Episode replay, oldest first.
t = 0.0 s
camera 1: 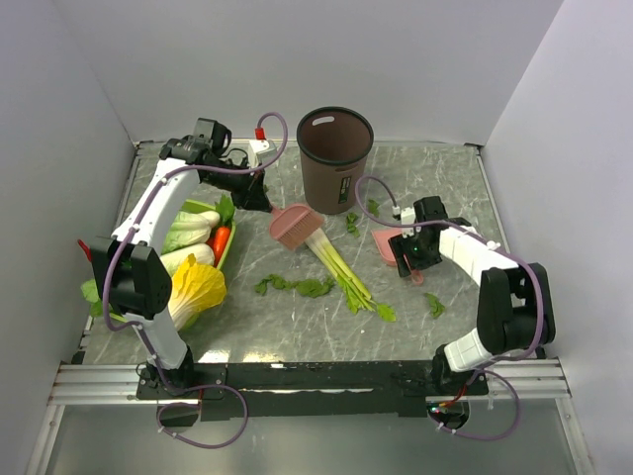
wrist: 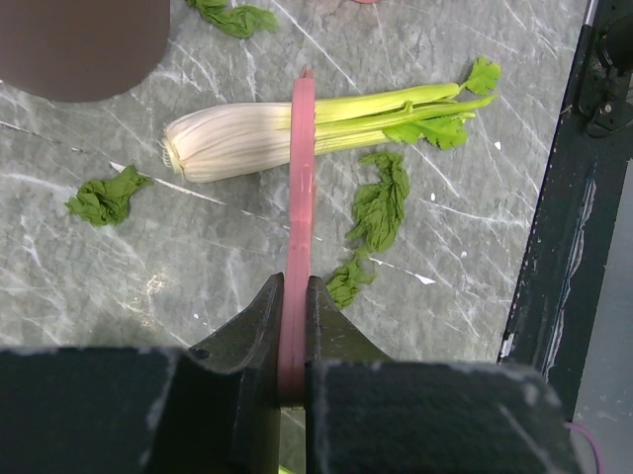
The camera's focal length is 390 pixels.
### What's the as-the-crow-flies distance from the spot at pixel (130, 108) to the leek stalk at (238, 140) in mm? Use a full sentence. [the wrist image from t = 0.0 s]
Measured in 3D, the distance from the spot at pixel (130, 108) to the leek stalk at (238, 140) is 101 mm.

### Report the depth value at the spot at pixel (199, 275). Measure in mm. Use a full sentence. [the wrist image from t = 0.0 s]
Looking through the camera, the spot at pixel (199, 275) is about 338 mm away.

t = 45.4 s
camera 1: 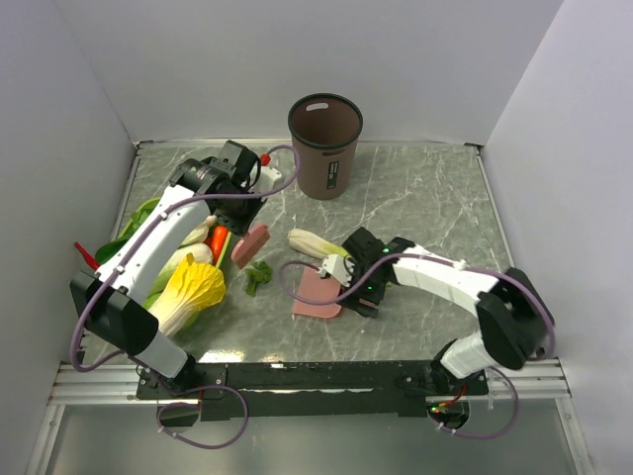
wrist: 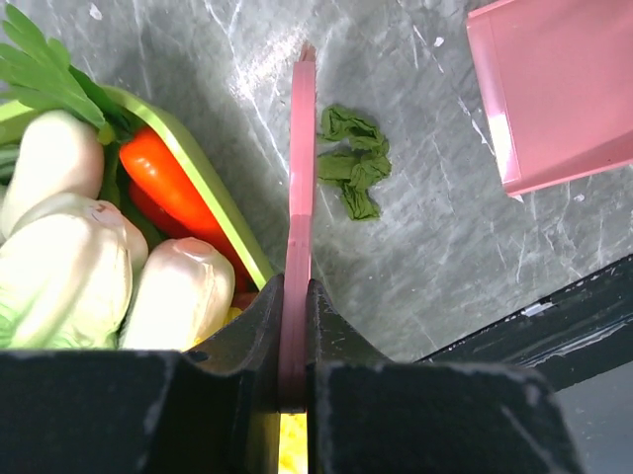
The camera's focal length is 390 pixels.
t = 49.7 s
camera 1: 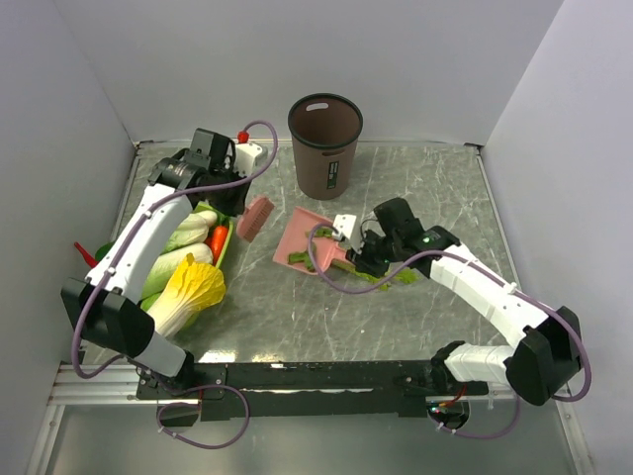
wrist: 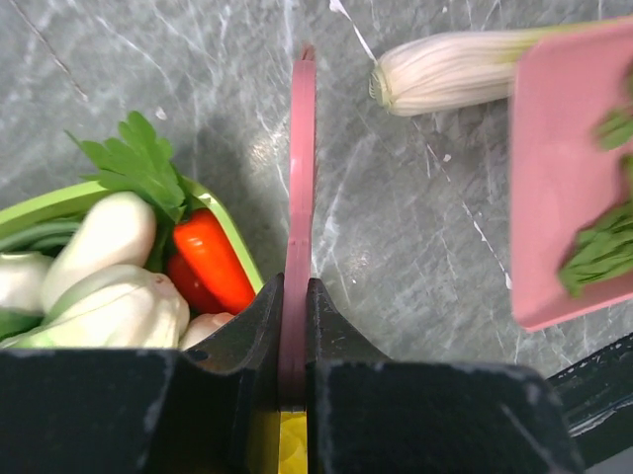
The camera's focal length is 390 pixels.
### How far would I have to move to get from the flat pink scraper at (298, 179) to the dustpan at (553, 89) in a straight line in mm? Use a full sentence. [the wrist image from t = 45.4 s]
The segment joining the flat pink scraper at (298, 179) and the dustpan at (553, 89) has a length of 244 mm.

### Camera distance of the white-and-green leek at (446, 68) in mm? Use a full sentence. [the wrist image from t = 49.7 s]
The range from the camera to the white-and-green leek at (446, 68) is 293 mm.

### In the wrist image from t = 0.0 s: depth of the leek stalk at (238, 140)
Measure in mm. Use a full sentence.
Along the camera's viewing axis, the leek stalk at (238, 140) is 311 mm out.

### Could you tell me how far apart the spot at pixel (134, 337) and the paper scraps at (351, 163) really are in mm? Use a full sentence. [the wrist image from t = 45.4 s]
The 3D distance between the spot at pixel (134, 337) and the paper scraps at (351, 163) comes to 206 mm.

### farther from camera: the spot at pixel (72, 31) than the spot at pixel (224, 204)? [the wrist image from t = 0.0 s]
No.

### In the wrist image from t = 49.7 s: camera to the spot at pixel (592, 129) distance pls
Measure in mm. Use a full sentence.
The z-distance from the camera to the spot at pixel (592, 129) is 195 mm.

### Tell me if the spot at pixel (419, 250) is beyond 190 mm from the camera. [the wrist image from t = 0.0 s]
Yes.

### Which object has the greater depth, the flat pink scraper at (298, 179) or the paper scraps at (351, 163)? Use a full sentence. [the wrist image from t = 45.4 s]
Measured from the camera, the farther of the flat pink scraper at (298, 179) and the paper scraps at (351, 163) is the paper scraps.

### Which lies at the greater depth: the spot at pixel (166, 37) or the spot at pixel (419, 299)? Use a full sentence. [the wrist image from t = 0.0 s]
Measured from the camera, the farther of the spot at pixel (166, 37) and the spot at pixel (419, 299) is the spot at pixel (419, 299).

